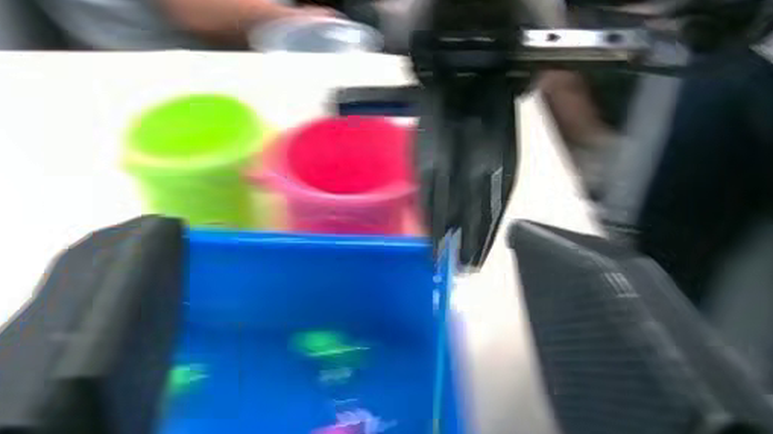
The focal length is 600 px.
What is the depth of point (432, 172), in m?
0.20
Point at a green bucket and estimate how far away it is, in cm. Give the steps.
Position in the image: (172, 161)
Edge pixels: (125, 153), (249, 163)
Span in the image = √((249 - 125)² + (163 - 153)²) = 124 px
Real span ≈ 8.5 cm
Distance = focal length · real span / span in the image = 600 · 8.5 / 124 = 41.1 cm
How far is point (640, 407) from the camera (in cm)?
6.3
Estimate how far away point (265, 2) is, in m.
0.98
